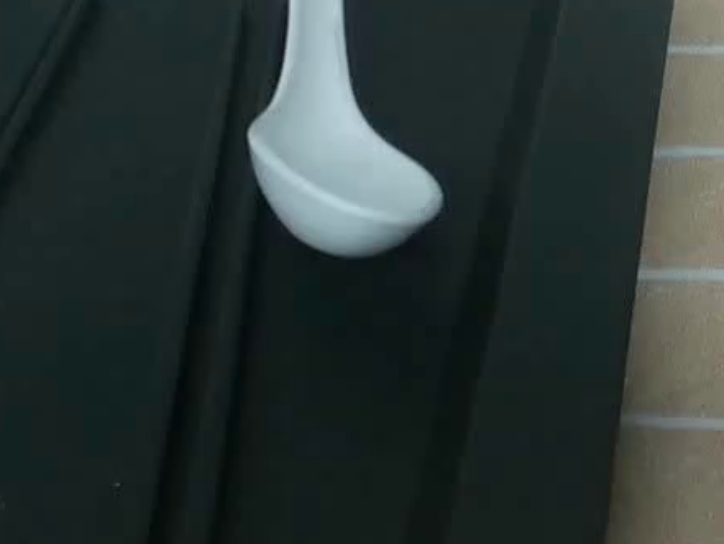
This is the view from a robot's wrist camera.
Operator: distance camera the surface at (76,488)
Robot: Roughly 28.1 cm
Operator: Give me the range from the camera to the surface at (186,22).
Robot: Roughly 37.6 cm
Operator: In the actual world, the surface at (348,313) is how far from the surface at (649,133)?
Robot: Roughly 7.1 cm
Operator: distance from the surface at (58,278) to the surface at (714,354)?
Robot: Roughly 13.6 cm
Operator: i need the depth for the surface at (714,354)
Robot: Roughly 29.0 cm
